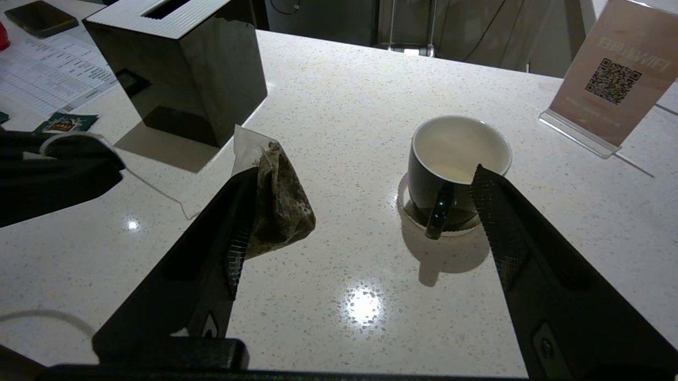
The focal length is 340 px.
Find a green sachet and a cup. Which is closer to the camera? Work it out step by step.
Green sachet: at (66, 123), depth: about 50.0 cm
Cup: at (455, 164), depth: about 34.4 cm
Compare the depths: 34.4 < 50.0
Closer: cup
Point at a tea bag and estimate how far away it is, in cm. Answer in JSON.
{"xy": [275, 200], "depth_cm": 11.6}
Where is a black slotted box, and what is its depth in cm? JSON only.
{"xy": [180, 69], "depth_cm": 36.7}
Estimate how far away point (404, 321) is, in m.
0.309
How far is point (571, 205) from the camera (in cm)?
37.4
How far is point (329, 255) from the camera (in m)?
0.355
